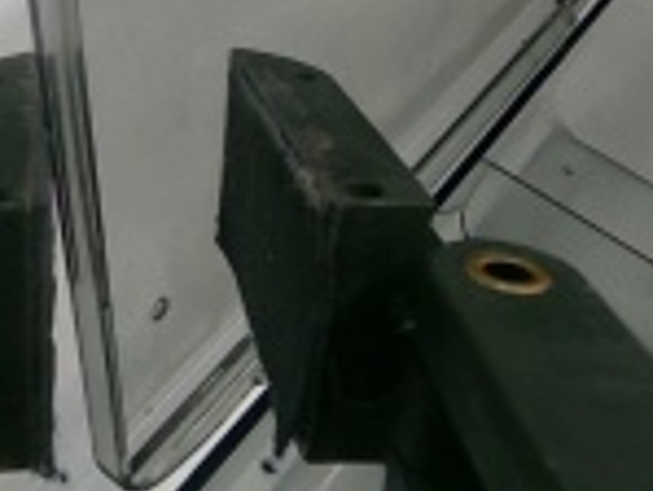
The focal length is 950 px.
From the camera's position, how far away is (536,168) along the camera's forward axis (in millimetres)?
256

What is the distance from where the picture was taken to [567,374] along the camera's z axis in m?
0.070

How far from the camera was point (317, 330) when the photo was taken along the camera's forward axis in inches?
3.36

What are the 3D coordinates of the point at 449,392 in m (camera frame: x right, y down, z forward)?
(0.008, 0.011, 0.075)

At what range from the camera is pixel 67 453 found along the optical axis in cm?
16.5

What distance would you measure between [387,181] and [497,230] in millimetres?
154

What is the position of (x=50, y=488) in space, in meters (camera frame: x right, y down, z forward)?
(-0.047, 0.042, 0.160)

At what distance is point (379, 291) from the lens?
85 mm

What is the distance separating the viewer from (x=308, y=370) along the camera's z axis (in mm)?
87

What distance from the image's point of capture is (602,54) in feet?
0.819

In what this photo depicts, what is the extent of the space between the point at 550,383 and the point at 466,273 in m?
0.014

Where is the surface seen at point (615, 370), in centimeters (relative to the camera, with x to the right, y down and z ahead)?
(1.9, 0.8, 7.1)

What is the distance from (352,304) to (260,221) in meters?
0.017

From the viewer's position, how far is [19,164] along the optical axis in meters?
0.082

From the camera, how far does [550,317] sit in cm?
7.7
